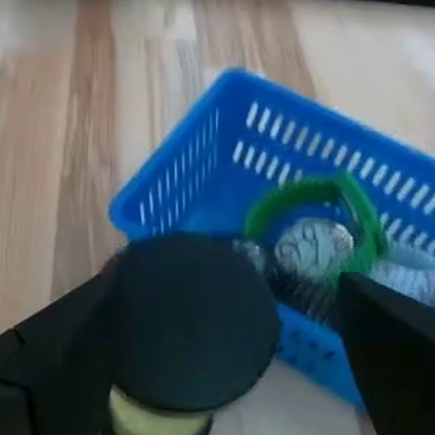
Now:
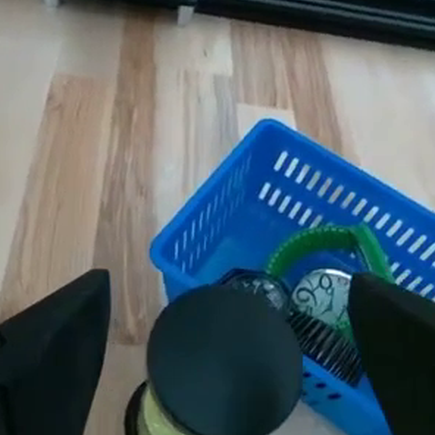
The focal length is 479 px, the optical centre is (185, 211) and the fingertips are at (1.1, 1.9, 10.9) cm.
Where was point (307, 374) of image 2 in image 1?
[295, 330]
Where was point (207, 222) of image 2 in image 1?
[176, 183]
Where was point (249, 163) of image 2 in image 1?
[217, 118]
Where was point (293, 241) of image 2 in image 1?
[271, 198]
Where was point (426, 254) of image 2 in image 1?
[417, 200]
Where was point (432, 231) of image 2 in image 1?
[422, 173]
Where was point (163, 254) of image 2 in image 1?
[126, 216]
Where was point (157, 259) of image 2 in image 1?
[120, 221]
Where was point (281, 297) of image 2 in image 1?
[262, 254]
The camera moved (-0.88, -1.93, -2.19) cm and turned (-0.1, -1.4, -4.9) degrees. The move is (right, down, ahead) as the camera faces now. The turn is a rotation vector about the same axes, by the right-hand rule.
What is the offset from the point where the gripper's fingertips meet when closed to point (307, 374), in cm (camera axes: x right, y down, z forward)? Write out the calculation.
Same point in image 1: (295, 330)
Lens distortion: small
With the camera's turn undone = (295, 330) rotated by (0.1, 1.4, 4.9) degrees = (297, 339)
Parallax in y = 339 − 374 = -35 px
Pixels from centre = 339 − 211 = 128 px
Depth = (focal length × move down − pixels from centre × move ahead) / parallax = (479 × (-1.93) − 128 × (-2.19)) / (-35) = (-924.47 − (-280.32)) / (-35) = -644.15 / (-35) = 18.4 cm
Right of the camera = (x − centre x) × depth / focal length = (307 − 185) × 18.4 / 479 = 4.7 cm
Down from the camera = (y − centre y) × depth / focal length = (374 − 211) × 18.4 / 479 = 6.3 cm
Offset = (right, down, depth) − fingertips = (4.7, 6.3, 18.4) − (1.1, 1.9, 10.9) = (3.6, 4.4, 7.5) cm
Between the fingers? no
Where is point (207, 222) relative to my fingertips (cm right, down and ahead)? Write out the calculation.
Same point in image 1: (176, 183)
Lens distortion: small
With the camera's turn undone = (176, 183) rotated by (0.1, 1.4, 4.9) degrees = (190, 182)
Parallax in y = 182 − 222 = -40 px
Pixels from centre = 182 − 211 = -29 px
Depth = (focal length × move down − pixels from centre × move ahead) / parallax = (479 × (-1.93) − (-29) × (-2.19)) / (-40) = (-924.47 − 63.51) / (-40) = -987.98 / (-40) = 24.7 cm
Right of the camera = (x − centre x) × depth / focal length = (207 − 185) × 24.7 / 479 = 1.1 cm
Down from the camera = (y − centre y) × depth / focal length = (222 − 211) × 24.7 / 479 = 0.6 cm
Offset = (right, down, depth) − fingertips = (1.1, 0.6, 24.7) − (1.1, 1.9, 10.9) = (0.0, -1.3, 13.8) cm
Between the fingers? no
